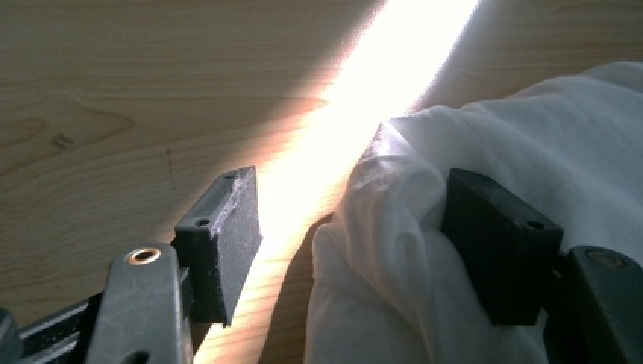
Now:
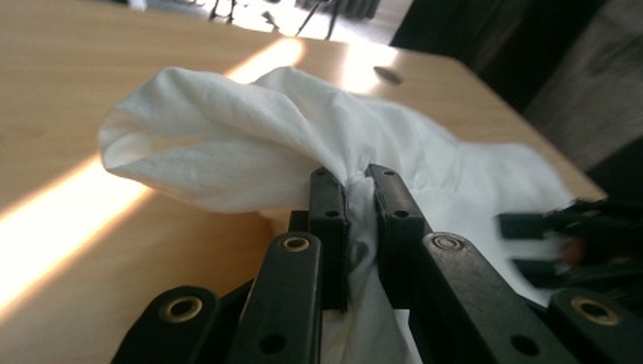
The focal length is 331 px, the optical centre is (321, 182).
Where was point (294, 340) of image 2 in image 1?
on the gripper
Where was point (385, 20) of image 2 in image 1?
out of view
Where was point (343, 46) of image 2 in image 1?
out of view
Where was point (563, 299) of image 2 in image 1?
on the gripper
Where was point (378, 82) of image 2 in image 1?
out of view
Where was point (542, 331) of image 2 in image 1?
on the gripper
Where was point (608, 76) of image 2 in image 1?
out of view
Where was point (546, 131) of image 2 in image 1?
out of view
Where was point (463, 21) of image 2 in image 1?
out of view
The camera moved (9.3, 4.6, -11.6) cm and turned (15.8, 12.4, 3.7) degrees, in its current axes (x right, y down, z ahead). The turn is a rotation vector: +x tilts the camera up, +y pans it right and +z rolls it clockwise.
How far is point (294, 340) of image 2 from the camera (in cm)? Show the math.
In image 1: it moves with the camera, so can't triangulate
Depth ≈ 4.8 cm
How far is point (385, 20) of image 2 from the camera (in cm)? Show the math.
In image 1: out of view, so can't triangulate
Depth ≈ 271.6 cm
